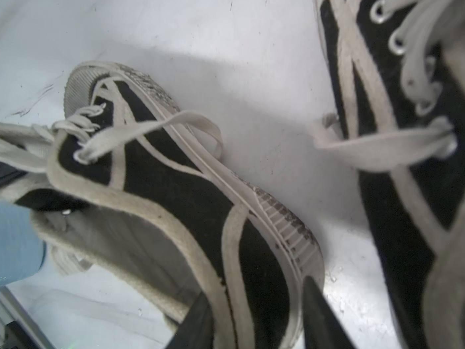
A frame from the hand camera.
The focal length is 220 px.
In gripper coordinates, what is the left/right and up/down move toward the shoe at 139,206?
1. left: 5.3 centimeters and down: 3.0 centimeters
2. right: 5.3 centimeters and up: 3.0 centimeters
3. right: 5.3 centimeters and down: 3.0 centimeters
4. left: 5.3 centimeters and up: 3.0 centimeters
4.
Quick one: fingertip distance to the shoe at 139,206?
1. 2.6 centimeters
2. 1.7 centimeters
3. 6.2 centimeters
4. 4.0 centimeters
3.
